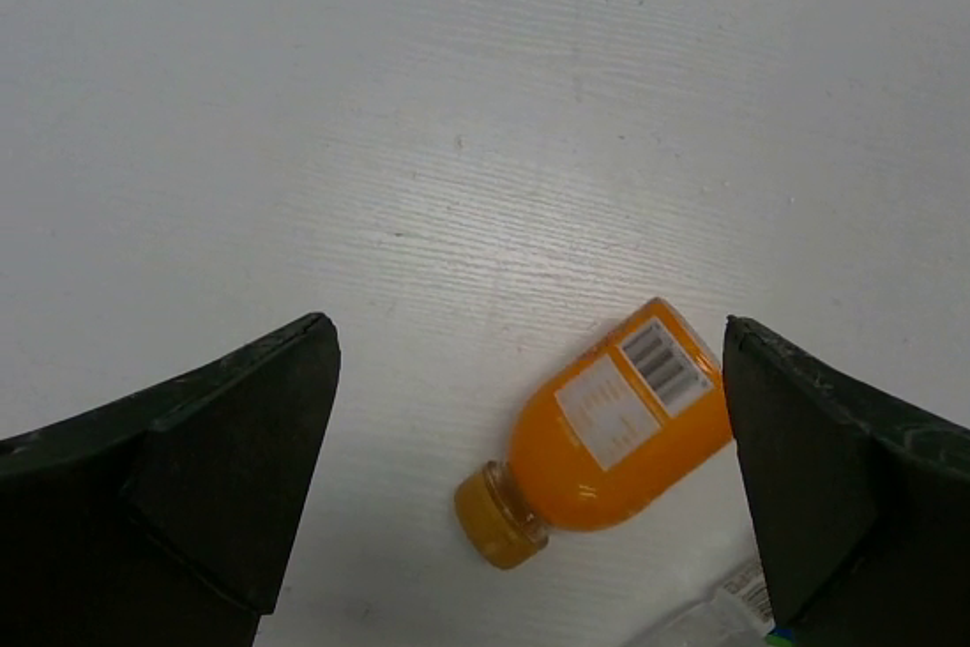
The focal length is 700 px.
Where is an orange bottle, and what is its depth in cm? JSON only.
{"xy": [633, 414], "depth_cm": 25.3}
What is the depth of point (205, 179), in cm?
30.6
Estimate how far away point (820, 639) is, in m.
0.095
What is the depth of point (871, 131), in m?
0.358
